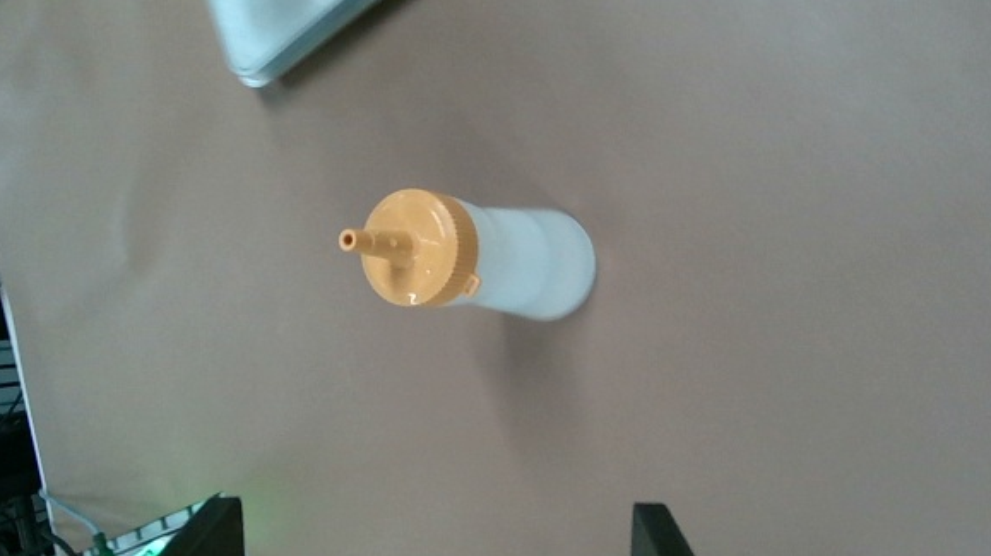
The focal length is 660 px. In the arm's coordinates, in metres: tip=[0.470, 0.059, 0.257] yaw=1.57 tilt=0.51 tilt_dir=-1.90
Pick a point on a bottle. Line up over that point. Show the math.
Bottle: at (432, 247)
Going straight down, the gripper lands at: (670, 387)
Error right in the picture ≈ -0.066 m
Error up in the picture ≈ 0.077 m
Picture right, in the arm's axes = (cos(yaw), sin(yaw)) = (cos(1.57), sin(1.57)) = (0.001, 1.000)
Picture up, in the arm's axes = (-sin(yaw), cos(yaw)) = (-1.000, 0.001)
Move = error right × picture right + error up × picture up = -0.066 × (0.001, 1.000) + 0.077 × (-1.000, 0.001) = (-0.077, -0.066) m
Goal = tip + move = (0.470, 0.059) + (-0.077, -0.066) = (0.393, -0.007) m
Distance to move = √((-0.077)² + (-0.066)²) = 0.101 m
Lined up already (within 0.02 m)? 0.101 ≥ 0.02, so no
